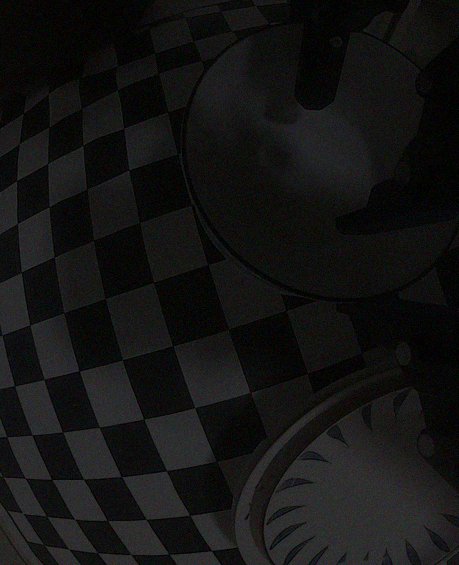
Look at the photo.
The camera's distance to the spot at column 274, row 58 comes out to 5.0 inches.
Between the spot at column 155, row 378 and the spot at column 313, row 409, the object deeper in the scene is the spot at column 155, row 378.
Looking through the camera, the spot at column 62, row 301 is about 8.2 inches away.
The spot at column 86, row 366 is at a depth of 7.9 inches.
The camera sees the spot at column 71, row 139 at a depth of 8.8 inches.
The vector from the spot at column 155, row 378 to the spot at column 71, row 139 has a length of 8.2 inches.
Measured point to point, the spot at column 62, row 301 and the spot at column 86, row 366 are 2.0 inches apart.
